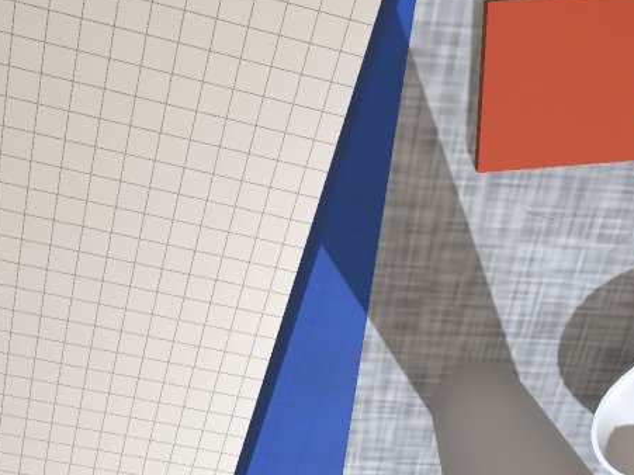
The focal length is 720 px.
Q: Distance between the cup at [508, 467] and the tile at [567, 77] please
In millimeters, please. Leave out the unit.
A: 178
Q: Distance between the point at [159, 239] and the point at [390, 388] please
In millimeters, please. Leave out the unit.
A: 1017
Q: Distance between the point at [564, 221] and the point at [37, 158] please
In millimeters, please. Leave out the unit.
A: 1107
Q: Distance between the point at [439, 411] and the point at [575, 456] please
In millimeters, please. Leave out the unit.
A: 77
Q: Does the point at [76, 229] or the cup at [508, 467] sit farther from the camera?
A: point at [76, 229]
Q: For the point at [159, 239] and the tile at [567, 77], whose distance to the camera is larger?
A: point at [159, 239]
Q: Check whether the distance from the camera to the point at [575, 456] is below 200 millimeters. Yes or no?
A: No.
